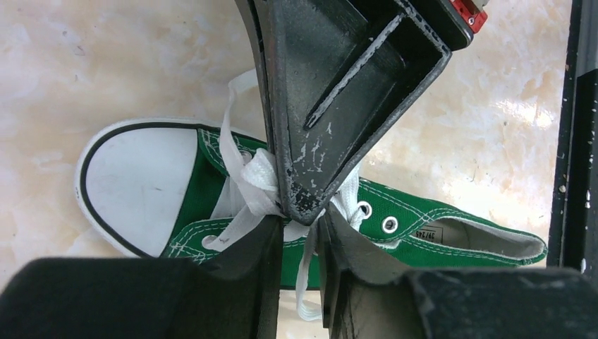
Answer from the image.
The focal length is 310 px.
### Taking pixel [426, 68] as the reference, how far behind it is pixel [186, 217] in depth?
4.8 cm

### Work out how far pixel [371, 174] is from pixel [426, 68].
13.3 cm

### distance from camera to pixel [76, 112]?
18.4 cm

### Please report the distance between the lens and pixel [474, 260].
18.5 cm

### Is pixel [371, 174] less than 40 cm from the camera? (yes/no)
Yes

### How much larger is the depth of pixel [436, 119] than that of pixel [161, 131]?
10.0 cm

